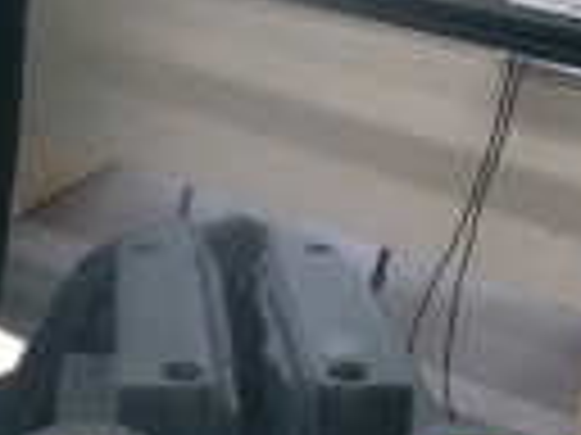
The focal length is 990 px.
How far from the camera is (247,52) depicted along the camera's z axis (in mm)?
1553

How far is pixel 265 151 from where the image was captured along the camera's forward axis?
1604mm

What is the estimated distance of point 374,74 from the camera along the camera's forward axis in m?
1.48

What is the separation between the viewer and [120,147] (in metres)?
1.73

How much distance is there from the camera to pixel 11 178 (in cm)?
143.0

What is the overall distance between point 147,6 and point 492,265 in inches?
26.57

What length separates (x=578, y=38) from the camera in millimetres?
958

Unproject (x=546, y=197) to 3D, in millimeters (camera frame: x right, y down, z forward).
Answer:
(352, -28, 1454)

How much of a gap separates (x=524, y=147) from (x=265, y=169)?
405 millimetres

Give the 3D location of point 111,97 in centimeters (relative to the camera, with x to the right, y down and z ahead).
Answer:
(-31.3, -20.9, 169.4)

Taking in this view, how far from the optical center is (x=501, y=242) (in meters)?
1.51

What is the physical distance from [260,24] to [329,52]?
11.6cm

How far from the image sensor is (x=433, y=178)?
4.947 ft

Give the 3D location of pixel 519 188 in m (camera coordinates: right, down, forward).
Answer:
(0.317, -0.041, 1.463)

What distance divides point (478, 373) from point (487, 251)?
0.32 meters

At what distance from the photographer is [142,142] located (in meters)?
1.70
